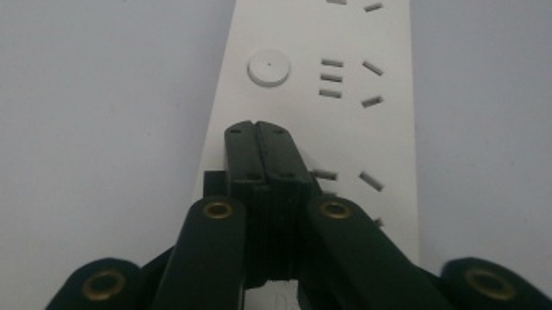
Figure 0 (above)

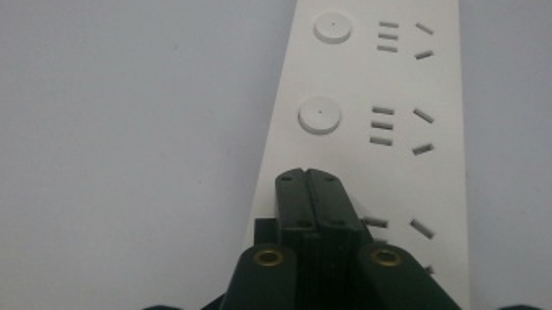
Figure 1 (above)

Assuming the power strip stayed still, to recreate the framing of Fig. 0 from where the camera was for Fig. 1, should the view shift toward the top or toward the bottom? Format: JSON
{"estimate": "toward the bottom"}

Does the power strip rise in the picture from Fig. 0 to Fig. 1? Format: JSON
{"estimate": "no"}

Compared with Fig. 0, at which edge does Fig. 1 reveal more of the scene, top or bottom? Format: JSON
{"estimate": "top"}

